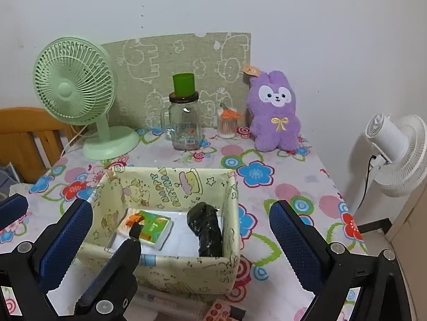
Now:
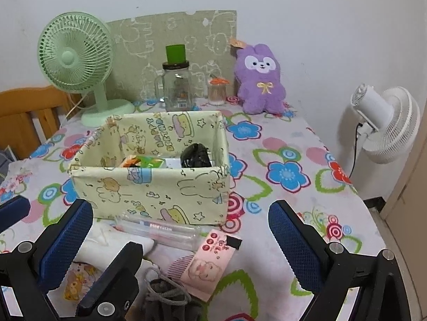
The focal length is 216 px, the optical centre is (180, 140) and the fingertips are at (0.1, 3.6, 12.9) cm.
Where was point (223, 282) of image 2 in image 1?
out of view
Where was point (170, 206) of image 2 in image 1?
[175, 281]
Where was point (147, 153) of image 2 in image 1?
[151, 206]
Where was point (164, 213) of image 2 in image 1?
[169, 285]
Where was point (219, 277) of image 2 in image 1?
out of view
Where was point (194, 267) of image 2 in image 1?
out of view
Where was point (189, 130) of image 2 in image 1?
[197, 188]
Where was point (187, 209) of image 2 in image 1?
[192, 285]
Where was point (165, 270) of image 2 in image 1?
out of view
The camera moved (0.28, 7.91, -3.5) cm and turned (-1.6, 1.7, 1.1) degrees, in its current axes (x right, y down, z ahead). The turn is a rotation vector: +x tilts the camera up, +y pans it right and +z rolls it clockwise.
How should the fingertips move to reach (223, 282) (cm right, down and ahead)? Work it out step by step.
In image 1: out of view, so can't triangulate
Depth ≈ 19.6 cm
Right of the camera ≈ 4.7 cm
Down from the camera ≈ 15.5 cm
Offset = (right, down, depth) - fingertips = (4.7, 15.5, 19.6) - (0.1, 3.6, 12.9) = (4.6, 11.9, 6.7) cm
If I closed now, would that point be between the fingertips? no
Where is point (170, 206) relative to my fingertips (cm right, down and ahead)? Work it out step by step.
In image 1: (175, 281)
Lens distortion: too large to triangulate
Depth ≈ 25.0 cm
Right of the camera ≈ -1.2 cm
Down from the camera ≈ 7.9 cm
Offset = (right, down, depth) - fingertips = (-1.2, 7.9, 25.0) - (0.1, 3.6, 12.9) = (-1.3, 4.3, 12.1) cm
If I closed now, would that point be between the fingertips? no
